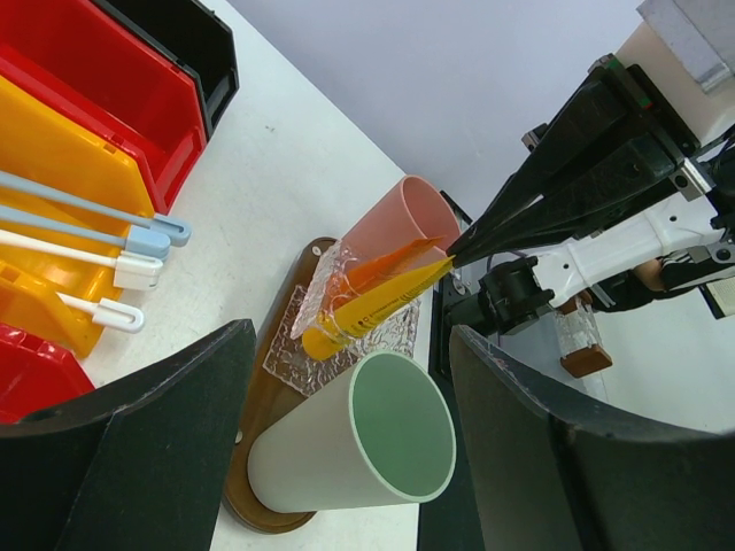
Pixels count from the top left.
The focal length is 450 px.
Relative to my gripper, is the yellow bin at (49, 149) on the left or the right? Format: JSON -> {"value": "left"}
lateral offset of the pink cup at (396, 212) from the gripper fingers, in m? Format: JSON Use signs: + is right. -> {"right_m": 0.029}
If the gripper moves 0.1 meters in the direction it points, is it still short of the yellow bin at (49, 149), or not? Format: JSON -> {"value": true}
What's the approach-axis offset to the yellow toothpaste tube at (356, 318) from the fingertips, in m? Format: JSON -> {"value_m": 0.104}
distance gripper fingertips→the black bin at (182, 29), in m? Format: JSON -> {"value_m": 0.448}
